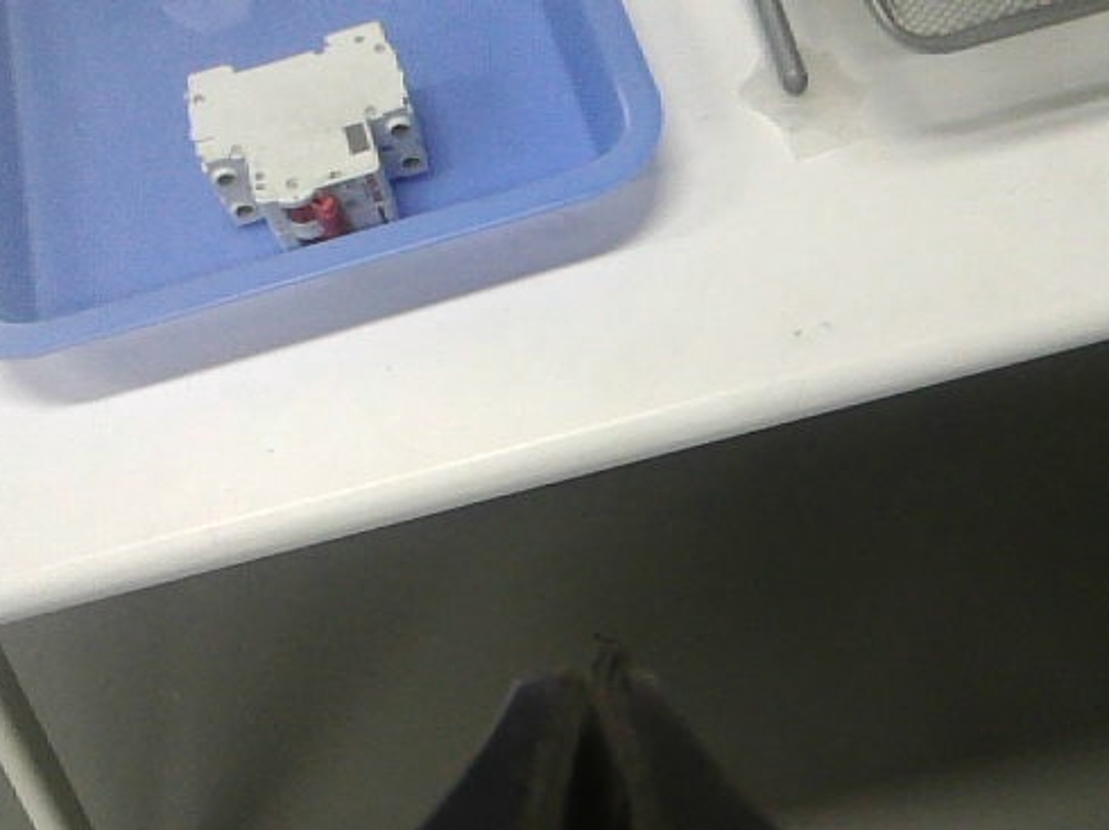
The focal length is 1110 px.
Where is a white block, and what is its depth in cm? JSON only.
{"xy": [299, 148], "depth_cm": 38.1}
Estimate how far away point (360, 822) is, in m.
1.129
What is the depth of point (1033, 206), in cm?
39.9
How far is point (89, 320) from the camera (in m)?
0.372
